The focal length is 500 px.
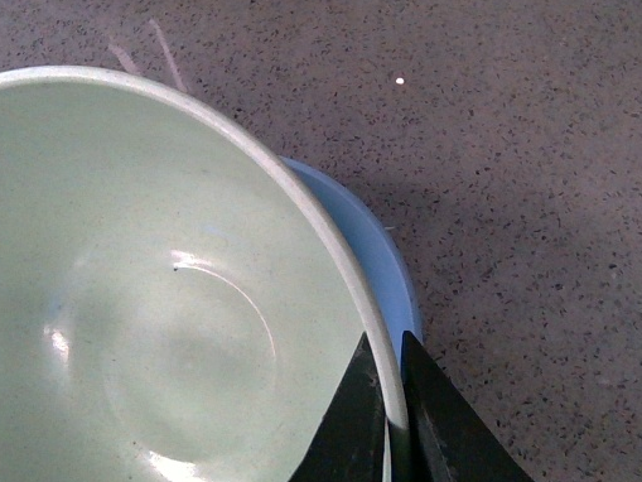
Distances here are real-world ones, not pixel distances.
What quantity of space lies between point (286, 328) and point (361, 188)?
0.12 m

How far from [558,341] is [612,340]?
22 mm

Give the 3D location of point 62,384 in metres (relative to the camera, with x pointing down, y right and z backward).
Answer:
(0.041, -0.074, -0.145)

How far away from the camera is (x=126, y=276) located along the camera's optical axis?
144 mm

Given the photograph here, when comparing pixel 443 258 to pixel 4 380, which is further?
pixel 443 258

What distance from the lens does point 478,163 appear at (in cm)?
23.5

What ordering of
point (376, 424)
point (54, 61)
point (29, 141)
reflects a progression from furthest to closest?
point (54, 61) > point (29, 141) > point (376, 424)

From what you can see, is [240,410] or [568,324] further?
[568,324]

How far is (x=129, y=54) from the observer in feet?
0.90

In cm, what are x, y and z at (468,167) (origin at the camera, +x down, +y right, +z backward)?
(-3.5, 7.0, -23.5)

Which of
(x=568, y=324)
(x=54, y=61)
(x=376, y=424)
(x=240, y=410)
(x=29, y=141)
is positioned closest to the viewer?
(x=376, y=424)

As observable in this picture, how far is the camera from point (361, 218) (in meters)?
0.17

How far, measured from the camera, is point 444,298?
21.5 cm

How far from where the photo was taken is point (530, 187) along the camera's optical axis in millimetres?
229

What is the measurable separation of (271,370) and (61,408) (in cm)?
6.2

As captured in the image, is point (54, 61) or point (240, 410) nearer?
point (240, 410)

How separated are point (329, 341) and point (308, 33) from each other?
0.658 ft

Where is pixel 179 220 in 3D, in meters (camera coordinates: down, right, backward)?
(-0.006, -0.037, -0.134)

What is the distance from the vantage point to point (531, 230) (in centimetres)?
22.2

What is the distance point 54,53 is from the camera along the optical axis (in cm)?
27.9

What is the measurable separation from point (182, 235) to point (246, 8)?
0.19 meters

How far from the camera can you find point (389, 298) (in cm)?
15.7

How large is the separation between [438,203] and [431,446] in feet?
0.56
